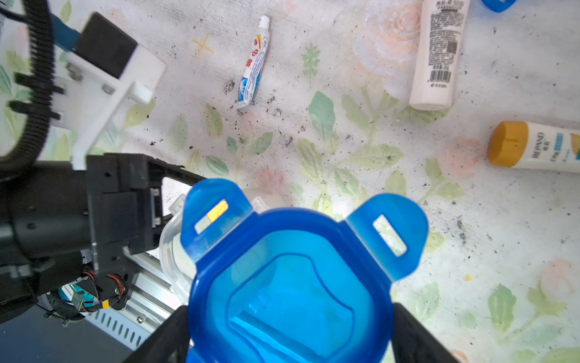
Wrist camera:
Now find how far the point at x=295, y=18 is from the blue lid at x=289, y=282.
Answer:
The distance is about 27.9cm.
Compare the depth of the blue lid at x=289, y=282 and the point at x=295, y=18; which is closer to the camera?
Answer:
Closer: the blue lid at x=289, y=282
Need depth of the point at x=421, y=265 from the camera.
Answer:
Roughly 25.9cm from the viewpoint.
Which is the more distant of the point at x=374, y=326 and the point at x=265, y=71?
Answer:
The point at x=265, y=71 sits farther back.
Now find how far the point at x=265, y=71 is from the point at x=385, y=108.
Answer:
It comes to 15.0cm.
